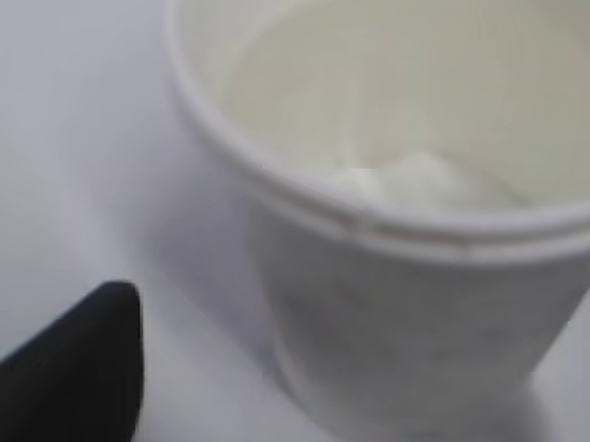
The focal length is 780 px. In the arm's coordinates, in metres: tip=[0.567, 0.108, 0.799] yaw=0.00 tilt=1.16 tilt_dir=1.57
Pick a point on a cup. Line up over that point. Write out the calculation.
Cup: at (444, 161)
Spot straight below the gripper: (377, 407)
Gap right in the picture ≈ 0.015 m
Gap up in the picture ≈ 0.054 m
Picture right, in the arm's axes = (cos(yaw), sin(yaw)) = (cos(0.00), sin(0.00)) = (1.000, 0.000)
Picture up, in the arm's axes = (-sin(yaw), cos(yaw)) = (0.000, 1.000)
Move = gap right × picture right + gap up × picture up = 0.015 × (1.000, 0.000) + 0.054 × (0.000, 1.000) = (0.015, 0.054) m
New position = tip + move = (0.567, 0.108) + (0.015, 0.054) = (0.582, 0.162) m
Distance to move = √(0.015² + 0.054²) = 0.056 m
Lined up before the move (within 0.02 m)? 0.056 ≥ 0.02, so no
